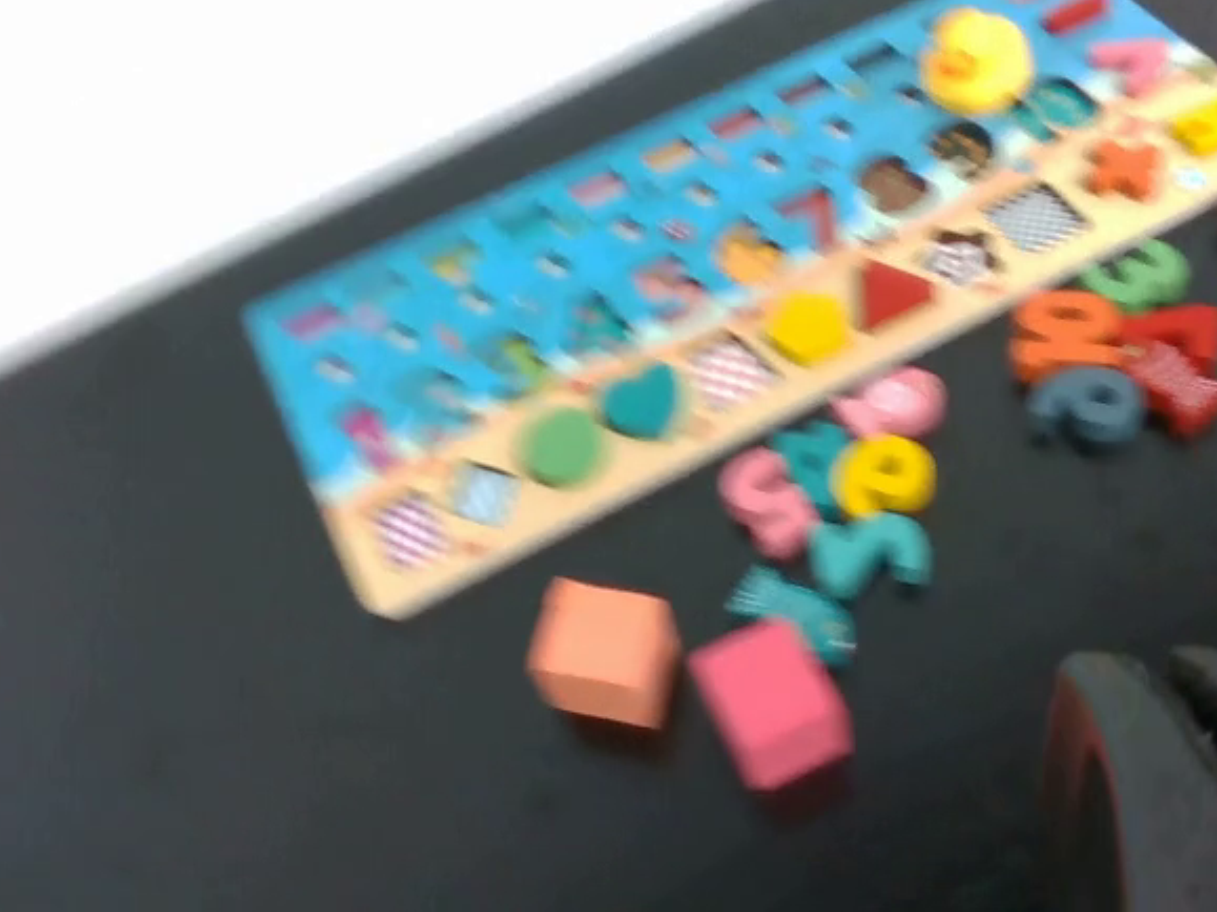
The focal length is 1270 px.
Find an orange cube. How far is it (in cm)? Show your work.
Location: (602, 660)
Endpoints: (533, 638), (676, 667)
Apparent span = √((676 − 533)² + (667 − 638)²) = 146 px
Real span ≈ 5.3 cm
Distance from the camera = focal length × real span ÷ apparent span = 1270 × 5.3 ÷ 146 = 46.1 cm
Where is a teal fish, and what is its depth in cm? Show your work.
Location: (766, 595)
Endpoints: (738, 584), (853, 645)
Apparent span = √((853 − 738)² + (645 − 584)²) = 130 px
Real span ≈ 4.9 cm
Distance from the camera = focal length × real span ÷ apparent span = 1270 × 4.9 ÷ 130 = 47.9 cm
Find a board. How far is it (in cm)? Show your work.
Location: (415, 356)
Endpoints: (306, 472), (1172, 32)
Apparent span = √((1172 − 306)² + (472 − 32)²) = 971 px
Real span ≈ 45.4 cm
Distance from the camera = focal length × real span ÷ apparent span = 1270 × 45.4 ÷ 971 = 59.4 cm
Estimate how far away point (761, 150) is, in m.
0.605
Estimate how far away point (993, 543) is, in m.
0.471
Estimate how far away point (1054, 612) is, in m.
0.451
